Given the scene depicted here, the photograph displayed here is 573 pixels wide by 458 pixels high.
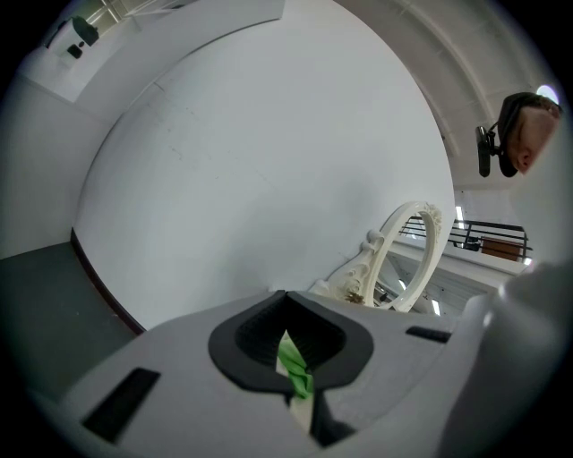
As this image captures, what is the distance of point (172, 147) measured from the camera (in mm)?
342

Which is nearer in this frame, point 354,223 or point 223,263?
point 223,263

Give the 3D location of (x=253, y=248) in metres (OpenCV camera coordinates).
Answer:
(-0.106, 0.072, 0.434)

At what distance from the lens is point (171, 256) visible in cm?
38.5

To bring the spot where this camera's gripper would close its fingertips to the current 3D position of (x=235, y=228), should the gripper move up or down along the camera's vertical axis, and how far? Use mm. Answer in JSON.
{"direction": "up", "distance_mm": 47}

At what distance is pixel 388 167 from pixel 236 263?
739 mm

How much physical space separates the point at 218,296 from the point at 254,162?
48.4cm

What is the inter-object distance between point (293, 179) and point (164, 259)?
1.769 ft

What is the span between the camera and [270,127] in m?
0.396

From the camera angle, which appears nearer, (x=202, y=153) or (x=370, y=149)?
(x=202, y=153)

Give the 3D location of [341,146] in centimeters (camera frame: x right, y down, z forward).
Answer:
(20.9, -30.4, 44.6)

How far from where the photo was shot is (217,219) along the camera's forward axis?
1.321 feet

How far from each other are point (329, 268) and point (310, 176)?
1.148ft

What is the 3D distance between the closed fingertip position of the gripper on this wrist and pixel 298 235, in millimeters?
349

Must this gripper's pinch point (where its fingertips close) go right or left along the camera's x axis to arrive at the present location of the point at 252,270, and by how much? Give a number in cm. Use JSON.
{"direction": "left", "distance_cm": 12.2}

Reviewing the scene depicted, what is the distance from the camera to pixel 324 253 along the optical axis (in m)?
0.483

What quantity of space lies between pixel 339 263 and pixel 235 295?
411 mm

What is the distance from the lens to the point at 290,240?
453mm

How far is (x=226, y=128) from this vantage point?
0.371 metres

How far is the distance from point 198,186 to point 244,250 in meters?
0.257

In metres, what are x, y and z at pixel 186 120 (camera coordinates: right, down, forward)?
(-0.352, -0.377, 0.337)

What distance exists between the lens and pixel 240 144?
387mm

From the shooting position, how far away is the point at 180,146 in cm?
34.8

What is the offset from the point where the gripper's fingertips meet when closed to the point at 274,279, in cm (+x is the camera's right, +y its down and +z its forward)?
(-5.0, 13.6, 34.9)

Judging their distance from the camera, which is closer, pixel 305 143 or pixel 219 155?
pixel 219 155
